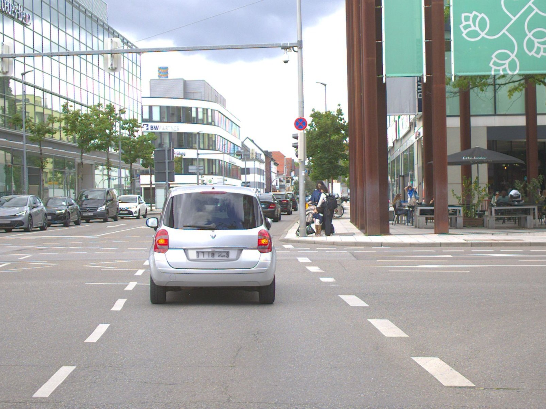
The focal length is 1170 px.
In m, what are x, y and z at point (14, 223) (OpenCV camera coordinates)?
(-10.38, 0.77, 47.08)

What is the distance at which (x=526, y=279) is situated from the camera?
19.7 meters

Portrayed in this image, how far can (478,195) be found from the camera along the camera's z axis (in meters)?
49.3

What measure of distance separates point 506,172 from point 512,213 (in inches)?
365

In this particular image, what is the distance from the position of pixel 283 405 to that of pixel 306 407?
0.17m

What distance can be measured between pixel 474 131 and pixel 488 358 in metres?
39.5

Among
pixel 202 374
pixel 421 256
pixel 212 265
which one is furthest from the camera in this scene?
pixel 421 256

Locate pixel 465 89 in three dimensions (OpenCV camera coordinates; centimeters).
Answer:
(680, -403, 4131)

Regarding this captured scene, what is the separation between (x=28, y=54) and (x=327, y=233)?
34.3 feet

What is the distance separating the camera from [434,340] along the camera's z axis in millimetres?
11869

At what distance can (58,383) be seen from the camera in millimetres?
9010

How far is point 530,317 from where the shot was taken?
14027 millimetres

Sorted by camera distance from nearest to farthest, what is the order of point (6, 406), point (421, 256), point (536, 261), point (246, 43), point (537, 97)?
1. point (6, 406)
2. point (536, 261)
3. point (421, 256)
4. point (246, 43)
5. point (537, 97)

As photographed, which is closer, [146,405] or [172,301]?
[146,405]

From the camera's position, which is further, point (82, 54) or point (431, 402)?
point (82, 54)

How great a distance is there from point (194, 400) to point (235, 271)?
622 cm

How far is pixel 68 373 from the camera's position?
9.57 m

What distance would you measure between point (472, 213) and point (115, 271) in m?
22.8

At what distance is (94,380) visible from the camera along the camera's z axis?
30.6 feet

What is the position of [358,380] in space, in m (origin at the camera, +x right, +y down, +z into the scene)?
(0.68, 1.39, 9.27)

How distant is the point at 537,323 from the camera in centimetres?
1347

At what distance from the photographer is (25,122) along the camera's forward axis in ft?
217

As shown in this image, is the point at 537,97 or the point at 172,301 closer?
the point at 172,301
